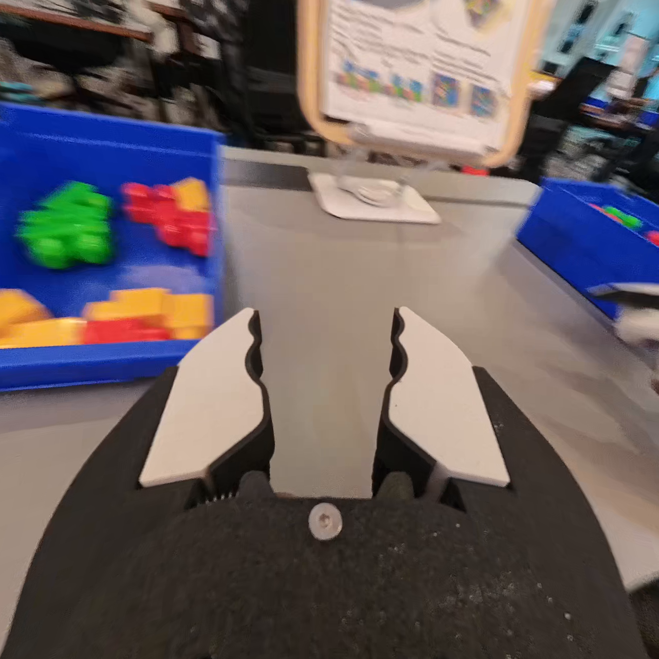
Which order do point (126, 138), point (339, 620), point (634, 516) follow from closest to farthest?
point (339, 620) < point (634, 516) < point (126, 138)

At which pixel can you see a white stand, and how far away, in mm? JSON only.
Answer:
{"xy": [374, 203], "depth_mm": 509}

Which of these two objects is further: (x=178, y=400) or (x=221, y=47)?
(x=221, y=47)

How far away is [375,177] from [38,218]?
0.569m

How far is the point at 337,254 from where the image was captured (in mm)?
396

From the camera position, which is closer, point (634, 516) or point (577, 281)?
point (634, 516)

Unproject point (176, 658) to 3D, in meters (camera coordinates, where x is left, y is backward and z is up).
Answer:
(0.020, -0.036, -0.043)

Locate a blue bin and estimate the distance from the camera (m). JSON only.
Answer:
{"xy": [106, 360], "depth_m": 0.182}

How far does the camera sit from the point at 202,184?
36.7 cm

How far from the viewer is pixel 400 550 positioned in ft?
0.149

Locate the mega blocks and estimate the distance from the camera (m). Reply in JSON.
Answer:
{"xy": [167, 217], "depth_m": 0.320}

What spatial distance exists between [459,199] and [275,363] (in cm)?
59.4

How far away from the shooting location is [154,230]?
0.352m

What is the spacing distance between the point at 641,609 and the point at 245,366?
0.401m

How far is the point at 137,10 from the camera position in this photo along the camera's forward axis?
1.666 meters

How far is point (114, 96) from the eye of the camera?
2.292 metres

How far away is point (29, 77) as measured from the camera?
91.04 inches

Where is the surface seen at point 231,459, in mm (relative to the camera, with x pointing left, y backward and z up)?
(23, -64, -30)

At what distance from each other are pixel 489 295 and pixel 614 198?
1.330ft

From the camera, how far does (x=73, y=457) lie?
7.34 inches
